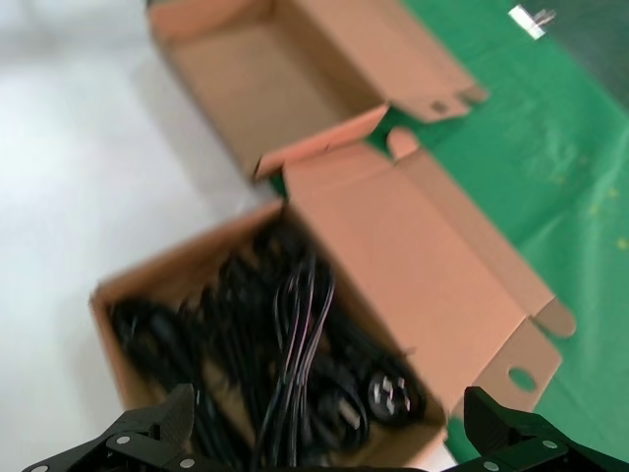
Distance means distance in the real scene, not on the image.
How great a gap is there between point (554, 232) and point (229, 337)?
1.360 feet

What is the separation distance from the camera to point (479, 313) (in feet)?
1.30

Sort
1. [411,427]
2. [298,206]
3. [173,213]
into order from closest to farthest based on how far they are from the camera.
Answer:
[411,427], [298,206], [173,213]

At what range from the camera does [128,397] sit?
0.880 ft

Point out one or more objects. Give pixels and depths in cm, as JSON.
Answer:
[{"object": "empty box", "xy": [246, 69], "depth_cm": 49.4}]

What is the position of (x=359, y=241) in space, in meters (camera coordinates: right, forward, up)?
(0.042, 0.382, -0.003)

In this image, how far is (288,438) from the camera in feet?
0.89

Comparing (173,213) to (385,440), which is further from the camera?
(173,213)

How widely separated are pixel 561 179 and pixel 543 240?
11.4 cm

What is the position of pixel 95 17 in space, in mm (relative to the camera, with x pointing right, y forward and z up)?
(-288, 497, 288)

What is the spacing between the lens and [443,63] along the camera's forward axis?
578mm

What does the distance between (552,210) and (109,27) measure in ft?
2.04

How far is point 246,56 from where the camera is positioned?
0.50 meters

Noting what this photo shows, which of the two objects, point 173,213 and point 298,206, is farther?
point 173,213

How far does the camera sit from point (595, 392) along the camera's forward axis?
1.320 ft

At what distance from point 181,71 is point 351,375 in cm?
38.9

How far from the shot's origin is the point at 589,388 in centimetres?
40.3

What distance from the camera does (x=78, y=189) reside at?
39.0 cm
